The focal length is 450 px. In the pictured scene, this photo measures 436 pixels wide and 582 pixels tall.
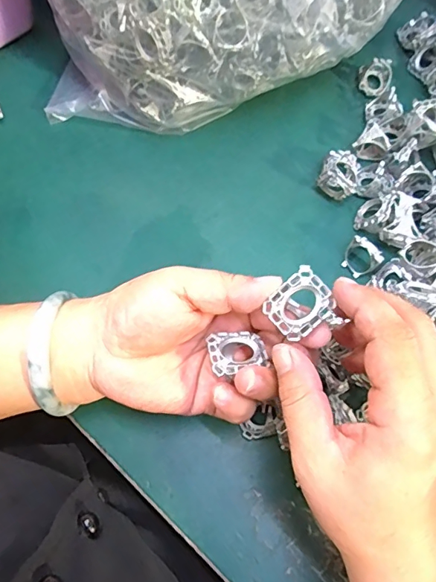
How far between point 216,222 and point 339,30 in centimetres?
15.8

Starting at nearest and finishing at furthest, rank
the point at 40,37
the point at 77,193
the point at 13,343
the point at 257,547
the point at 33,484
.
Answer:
1. the point at 33,484
2. the point at 13,343
3. the point at 257,547
4. the point at 77,193
5. the point at 40,37

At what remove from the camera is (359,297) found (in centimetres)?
20.2

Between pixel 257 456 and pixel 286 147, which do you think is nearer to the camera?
pixel 257 456

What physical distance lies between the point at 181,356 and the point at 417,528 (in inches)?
5.18

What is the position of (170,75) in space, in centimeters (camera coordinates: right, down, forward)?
(-3.4, -15.0, 31.7)

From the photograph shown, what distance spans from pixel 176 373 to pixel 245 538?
0.107 metres

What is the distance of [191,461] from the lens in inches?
10.83

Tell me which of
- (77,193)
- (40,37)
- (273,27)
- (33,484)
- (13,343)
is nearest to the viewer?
(33,484)

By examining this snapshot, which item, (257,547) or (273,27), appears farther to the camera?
(273,27)

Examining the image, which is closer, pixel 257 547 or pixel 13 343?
pixel 13 343

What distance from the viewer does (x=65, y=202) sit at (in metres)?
0.339

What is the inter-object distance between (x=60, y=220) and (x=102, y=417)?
0.481 feet

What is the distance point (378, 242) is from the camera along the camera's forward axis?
33.1 cm

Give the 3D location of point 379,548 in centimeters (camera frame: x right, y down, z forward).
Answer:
(6.6, 10.6, 18.6)

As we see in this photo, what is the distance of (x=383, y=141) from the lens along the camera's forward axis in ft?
1.121

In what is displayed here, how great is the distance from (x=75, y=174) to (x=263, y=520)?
27.4cm

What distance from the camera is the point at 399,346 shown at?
0.608ft

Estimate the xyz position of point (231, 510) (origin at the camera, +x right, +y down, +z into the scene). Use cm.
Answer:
(0.8, 12.8, 26.6)

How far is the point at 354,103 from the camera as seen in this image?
0.381m

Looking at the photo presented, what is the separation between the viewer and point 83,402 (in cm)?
24.9

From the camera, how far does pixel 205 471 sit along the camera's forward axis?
273 mm

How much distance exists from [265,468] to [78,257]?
19.0 centimetres
